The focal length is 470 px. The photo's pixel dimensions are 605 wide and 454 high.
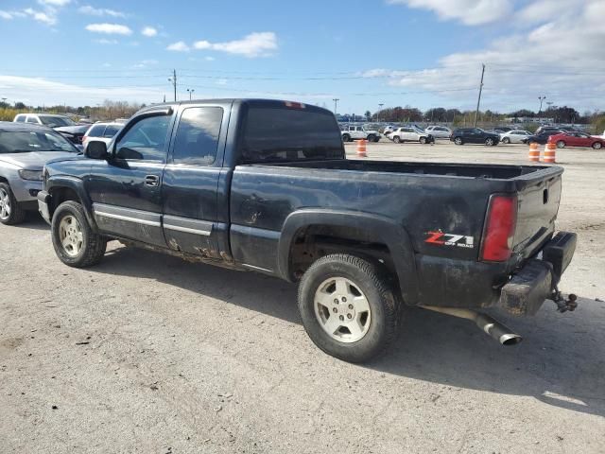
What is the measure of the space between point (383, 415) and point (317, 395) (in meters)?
0.45

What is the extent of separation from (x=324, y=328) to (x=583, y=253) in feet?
14.7

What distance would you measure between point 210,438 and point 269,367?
0.84m

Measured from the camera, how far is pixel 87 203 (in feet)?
17.3

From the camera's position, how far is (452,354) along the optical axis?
3.65m

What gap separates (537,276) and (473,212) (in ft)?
1.97

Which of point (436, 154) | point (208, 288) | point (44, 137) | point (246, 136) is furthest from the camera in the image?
point (436, 154)

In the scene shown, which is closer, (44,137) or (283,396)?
(283,396)

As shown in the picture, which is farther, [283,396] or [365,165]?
[365,165]

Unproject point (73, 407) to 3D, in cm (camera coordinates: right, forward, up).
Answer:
(-141, 291, -111)

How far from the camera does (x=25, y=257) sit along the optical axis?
19.9ft

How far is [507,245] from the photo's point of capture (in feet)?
9.16

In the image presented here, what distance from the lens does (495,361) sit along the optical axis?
351 cm

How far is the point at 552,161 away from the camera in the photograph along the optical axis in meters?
18.9

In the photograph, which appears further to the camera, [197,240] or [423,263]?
[197,240]

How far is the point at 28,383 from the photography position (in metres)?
3.17

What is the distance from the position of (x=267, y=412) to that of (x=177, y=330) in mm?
1419

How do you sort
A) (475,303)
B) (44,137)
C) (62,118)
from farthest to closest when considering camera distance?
(62,118) → (44,137) → (475,303)

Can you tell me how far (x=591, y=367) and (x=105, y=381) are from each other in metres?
3.43

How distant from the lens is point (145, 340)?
3795 mm

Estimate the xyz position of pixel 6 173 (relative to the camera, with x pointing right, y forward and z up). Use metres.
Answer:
(-4.88, 7.75, 0.88)

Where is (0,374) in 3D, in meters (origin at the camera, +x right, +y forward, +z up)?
(-2.10, 3.28, -1.02)

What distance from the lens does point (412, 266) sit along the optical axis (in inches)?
121
